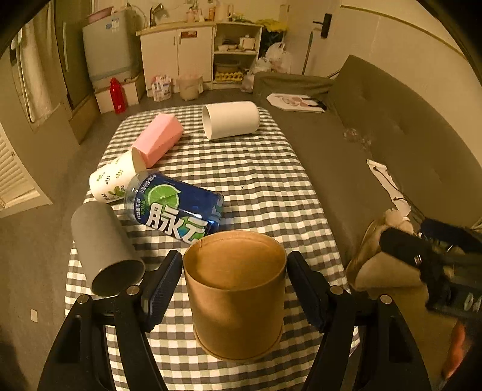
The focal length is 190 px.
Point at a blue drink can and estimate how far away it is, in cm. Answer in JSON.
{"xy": [175, 207], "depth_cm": 17.8}
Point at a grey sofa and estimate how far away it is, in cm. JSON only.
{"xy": [377, 144], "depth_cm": 68.8}
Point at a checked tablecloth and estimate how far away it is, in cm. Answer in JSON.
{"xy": [256, 180], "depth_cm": 28.7}
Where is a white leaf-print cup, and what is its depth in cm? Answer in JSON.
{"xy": [114, 177], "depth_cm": 20.9}
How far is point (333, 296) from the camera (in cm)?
6.6
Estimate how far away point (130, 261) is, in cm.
18.6
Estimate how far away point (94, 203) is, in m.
0.176
